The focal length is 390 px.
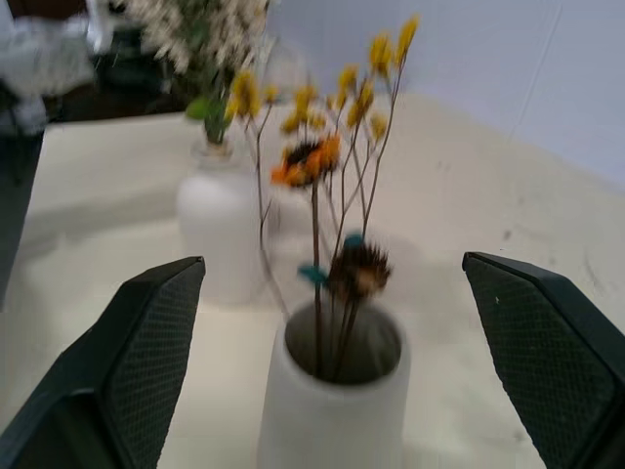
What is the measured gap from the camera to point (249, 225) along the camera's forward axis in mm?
311

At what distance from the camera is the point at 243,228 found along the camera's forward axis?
0.310 meters

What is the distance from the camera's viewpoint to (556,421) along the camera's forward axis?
0.067 m

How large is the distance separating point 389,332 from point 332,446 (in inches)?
2.12

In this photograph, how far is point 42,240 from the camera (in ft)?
1.387

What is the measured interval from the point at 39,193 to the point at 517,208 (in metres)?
0.643

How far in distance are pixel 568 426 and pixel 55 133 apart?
790 millimetres

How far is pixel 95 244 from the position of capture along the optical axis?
42.2 centimetres

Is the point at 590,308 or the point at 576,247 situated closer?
the point at 590,308

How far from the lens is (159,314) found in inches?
2.87

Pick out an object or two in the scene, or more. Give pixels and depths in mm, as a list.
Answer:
- cylinder vase (332, 409): 153 mm

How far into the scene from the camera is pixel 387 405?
159 mm

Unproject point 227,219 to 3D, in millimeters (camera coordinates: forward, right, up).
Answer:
(305, -63, 12)

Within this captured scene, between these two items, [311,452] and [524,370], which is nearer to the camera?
[524,370]

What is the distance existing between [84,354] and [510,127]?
0.816m

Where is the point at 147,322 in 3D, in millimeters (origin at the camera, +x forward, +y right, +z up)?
(68, -28, -16)

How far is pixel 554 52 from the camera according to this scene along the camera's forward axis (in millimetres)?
632
